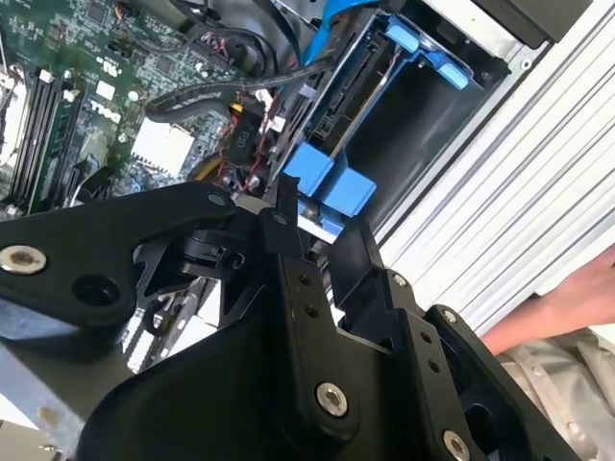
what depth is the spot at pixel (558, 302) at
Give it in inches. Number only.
22.5
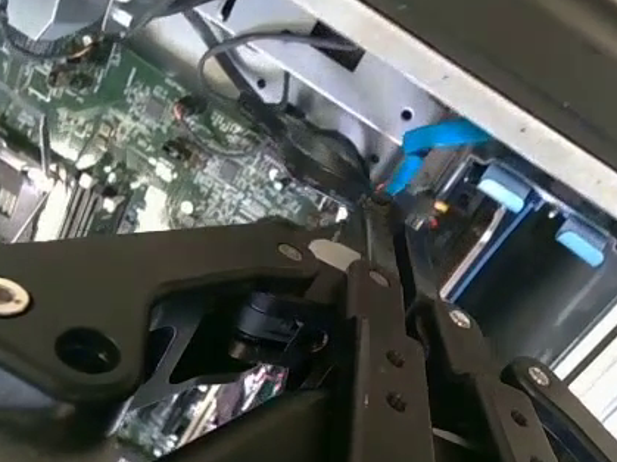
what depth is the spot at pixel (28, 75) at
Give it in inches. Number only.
15.5
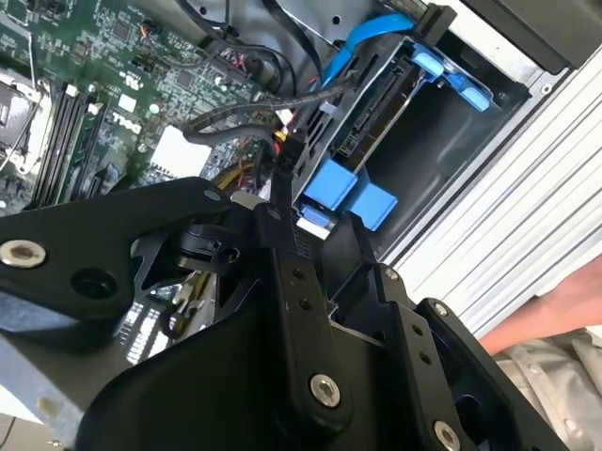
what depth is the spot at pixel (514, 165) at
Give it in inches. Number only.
14.8
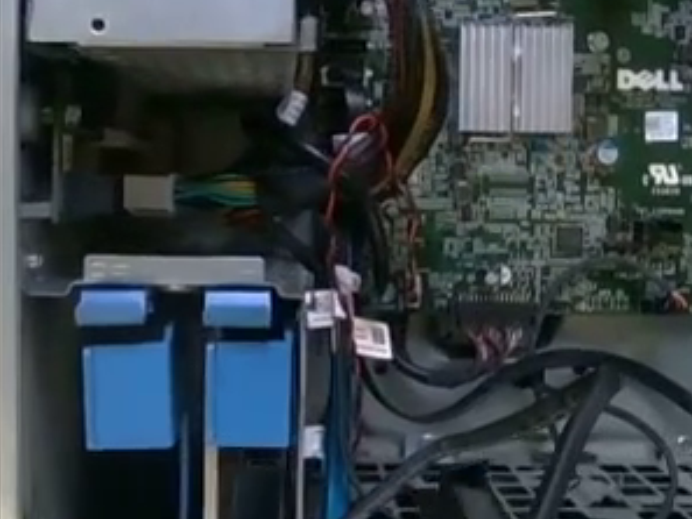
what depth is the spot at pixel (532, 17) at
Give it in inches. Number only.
14.1
